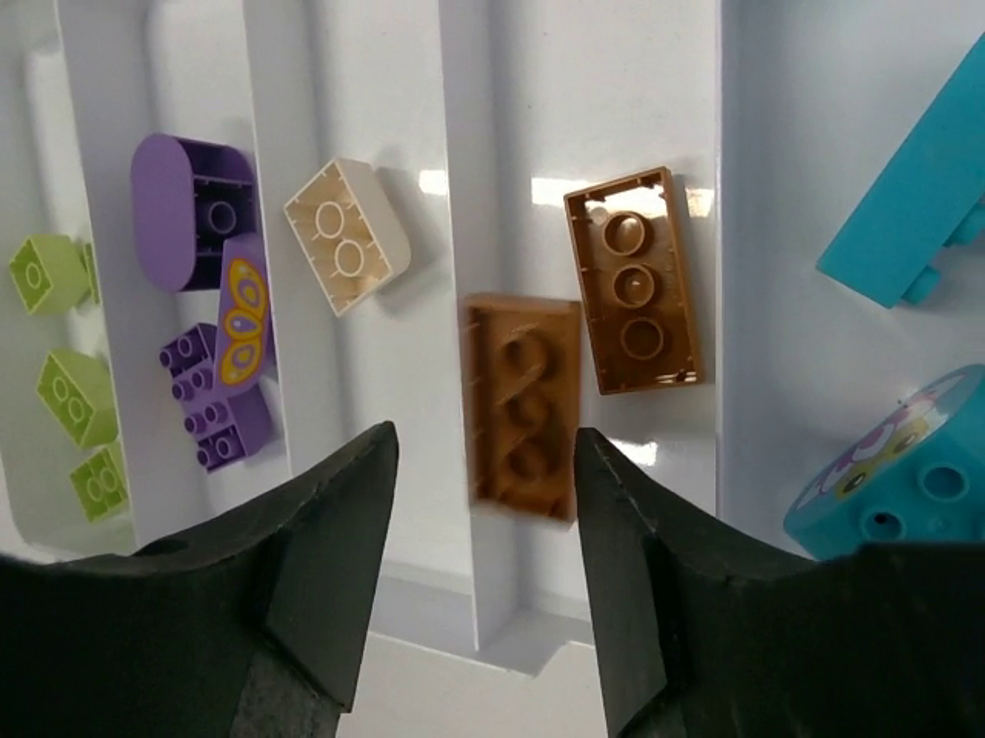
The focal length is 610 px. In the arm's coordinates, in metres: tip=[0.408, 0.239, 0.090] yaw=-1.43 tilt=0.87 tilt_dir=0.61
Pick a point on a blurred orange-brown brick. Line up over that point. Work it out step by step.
Blurred orange-brown brick: at (524, 403)
Where the gripper would land: (537, 417)
Gap right in the image ~ -0.005 m
Gap up in the image ~ 0.004 m
Image right, in the arm's axes = (cos(yaw), sin(yaw)) = (cos(-1.43), sin(-1.43)) = (0.140, -0.990)
Image up, in the arm's axes = (-sin(yaw), cos(yaw)) = (0.990, 0.140)
Move = gap right * image right + gap up * image up = -0.005 * (0.140, -0.990) + 0.004 * (0.990, 0.140) = (0.003, 0.006) m
Target = tip + move = (0.408, 0.239) + (0.003, 0.006) = (0.411, 0.245) m
Distance to move = sqrt(0.003**2 + 0.006**2) = 0.007 m
Lined up to begin with (within 0.02 m)? 0.007 < 0.02, so yes
